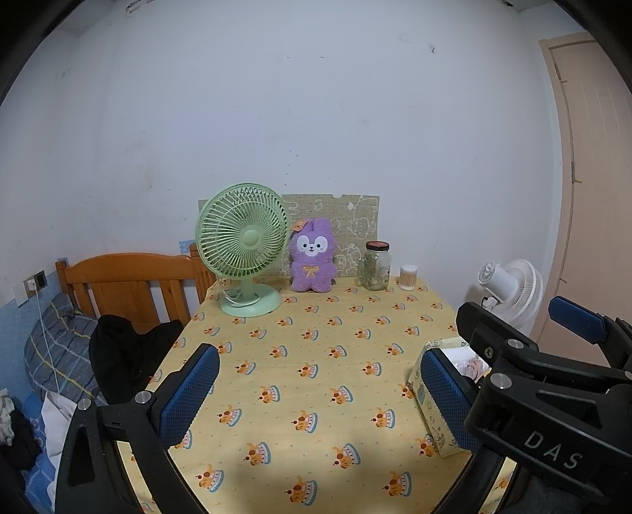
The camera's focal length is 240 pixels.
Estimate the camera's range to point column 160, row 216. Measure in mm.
That's 698 mm.
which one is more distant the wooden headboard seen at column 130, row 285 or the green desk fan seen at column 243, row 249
The wooden headboard, it's more distant.
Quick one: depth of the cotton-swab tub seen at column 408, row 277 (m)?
0.720 m from the camera.
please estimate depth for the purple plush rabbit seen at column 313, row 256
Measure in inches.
27.3 in from the camera.
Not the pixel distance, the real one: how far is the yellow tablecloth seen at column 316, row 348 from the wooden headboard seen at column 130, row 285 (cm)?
79.0 cm
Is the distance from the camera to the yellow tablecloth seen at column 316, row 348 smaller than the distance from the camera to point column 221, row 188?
yes
